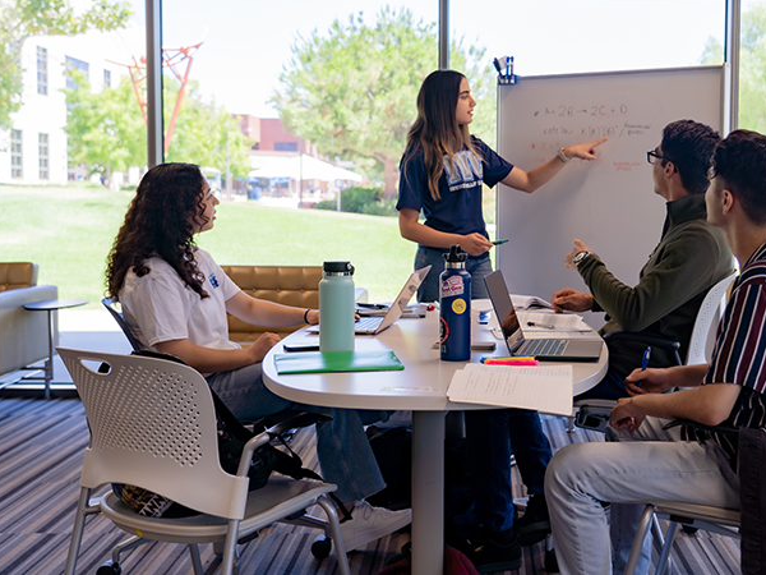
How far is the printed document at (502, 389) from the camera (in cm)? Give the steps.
Edge pixels: (447, 388), (572, 390)
True size ~ 24.8 cm
Size in pixels = sqrt((572 - 447)**2 + (390 - 388)**2) = 125 px
Focal length ~ 660 px
Depth = focal length * true size / size in pixels = 660 * 24.8 / 125 = 130.9 cm
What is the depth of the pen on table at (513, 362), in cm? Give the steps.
Edge pixels: (481, 361), (538, 361)
True size ~ 13.2 cm
Size in pixels = 538 - 481 = 57 px
Depth = focal length * true size / size in pixels = 660 * 13.2 / 57 = 152.8 cm
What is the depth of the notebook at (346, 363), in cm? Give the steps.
Edge pixels: (274, 364), (399, 359)
True size ~ 29.1 cm
Size in pixels = sqrt((399 - 274)**2 + (364 - 359)**2) = 125 px
Depth = focal length * true size / size in pixels = 660 * 29.1 / 125 = 153.6 cm
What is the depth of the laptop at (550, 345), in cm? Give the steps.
Edge pixels: (485, 278), (600, 356)
True size ~ 35.0 cm
Size in pixels = sqrt((600 - 485)**2 + (356 - 278)**2) = 139 px
Depth = focal length * true size / size in pixels = 660 * 35.0 / 139 = 166.2 cm
